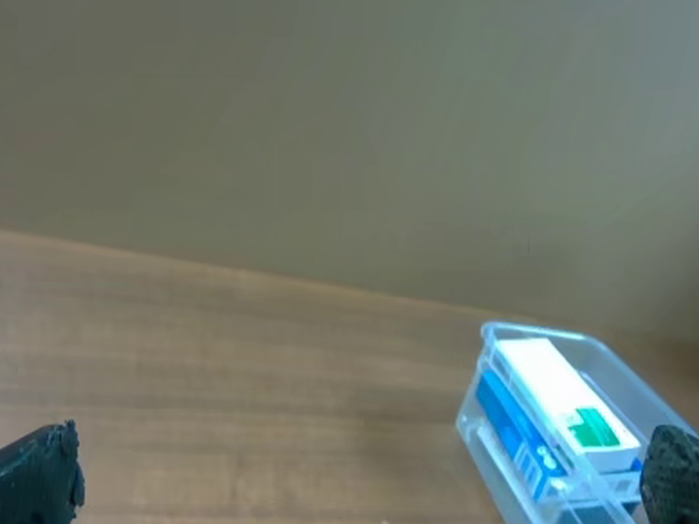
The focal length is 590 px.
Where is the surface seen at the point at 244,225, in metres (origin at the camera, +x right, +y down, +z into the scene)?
(-0.113, -0.039, 0.634)

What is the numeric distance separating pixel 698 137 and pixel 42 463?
77.3cm

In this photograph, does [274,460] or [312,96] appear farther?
[312,96]

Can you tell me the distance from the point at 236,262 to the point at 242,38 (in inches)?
9.36

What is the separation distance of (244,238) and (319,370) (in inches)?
7.33

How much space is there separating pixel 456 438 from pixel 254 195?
1.034 ft

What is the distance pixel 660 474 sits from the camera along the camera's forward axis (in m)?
0.09

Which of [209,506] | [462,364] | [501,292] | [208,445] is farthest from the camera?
[501,292]

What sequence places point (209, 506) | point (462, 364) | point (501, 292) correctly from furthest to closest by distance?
point (501, 292)
point (462, 364)
point (209, 506)

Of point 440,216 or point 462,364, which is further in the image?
point 440,216

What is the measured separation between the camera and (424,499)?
42.8 centimetres

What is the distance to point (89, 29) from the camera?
0.51 metres

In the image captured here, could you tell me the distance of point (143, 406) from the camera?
432 mm

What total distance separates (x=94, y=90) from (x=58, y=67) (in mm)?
34

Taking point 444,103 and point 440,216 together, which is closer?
point 444,103

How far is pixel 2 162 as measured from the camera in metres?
0.56

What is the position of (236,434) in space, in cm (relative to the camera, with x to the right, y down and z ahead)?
(-8.2, 12.6, 43.3)

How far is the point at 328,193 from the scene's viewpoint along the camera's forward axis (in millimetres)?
633

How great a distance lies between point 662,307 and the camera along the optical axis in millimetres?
811

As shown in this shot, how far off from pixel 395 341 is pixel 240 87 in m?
0.30

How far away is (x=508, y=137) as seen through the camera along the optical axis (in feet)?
2.09

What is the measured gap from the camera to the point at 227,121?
576 mm

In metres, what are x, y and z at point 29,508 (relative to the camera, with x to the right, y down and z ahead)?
(-0.045, 0.035, 0.084)
